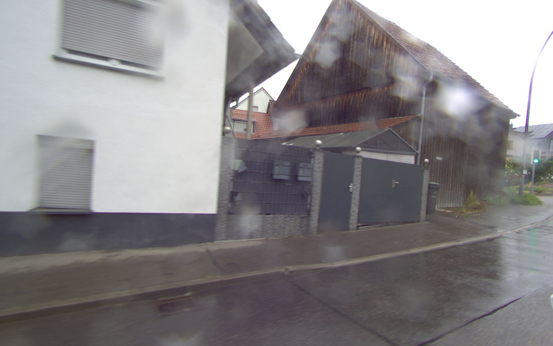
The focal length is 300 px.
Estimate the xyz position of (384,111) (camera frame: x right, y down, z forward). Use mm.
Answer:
(4461, -2456, 12452)

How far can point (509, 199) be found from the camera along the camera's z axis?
50.4 ft

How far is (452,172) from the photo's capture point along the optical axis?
43.4 ft

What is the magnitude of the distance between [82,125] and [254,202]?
321 cm

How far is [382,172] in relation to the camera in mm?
8001

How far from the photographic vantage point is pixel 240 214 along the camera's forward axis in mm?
5941

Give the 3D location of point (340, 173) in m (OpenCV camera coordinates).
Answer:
(1.54, 0.00, 7.25)

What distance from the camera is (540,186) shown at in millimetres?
27854

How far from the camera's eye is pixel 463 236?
733 centimetres

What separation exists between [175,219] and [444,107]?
11935 mm

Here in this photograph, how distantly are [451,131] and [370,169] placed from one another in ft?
24.4

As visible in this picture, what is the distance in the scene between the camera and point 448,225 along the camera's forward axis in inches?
339

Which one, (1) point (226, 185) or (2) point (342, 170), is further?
(2) point (342, 170)

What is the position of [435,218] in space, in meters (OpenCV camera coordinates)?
(5.08, 1.38, 9.54)

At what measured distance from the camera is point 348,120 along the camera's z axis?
13.9m

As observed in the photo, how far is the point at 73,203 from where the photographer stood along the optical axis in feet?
15.9

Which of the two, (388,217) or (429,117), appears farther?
(429,117)

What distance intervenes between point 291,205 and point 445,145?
9.41 meters

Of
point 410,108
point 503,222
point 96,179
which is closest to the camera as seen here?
point 96,179

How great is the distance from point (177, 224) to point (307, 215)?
2880 mm

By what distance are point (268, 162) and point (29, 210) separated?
3948 mm

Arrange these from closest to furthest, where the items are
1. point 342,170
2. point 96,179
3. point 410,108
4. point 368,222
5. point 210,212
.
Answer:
point 96,179 → point 210,212 → point 342,170 → point 368,222 → point 410,108

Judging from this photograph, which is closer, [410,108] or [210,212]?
[210,212]
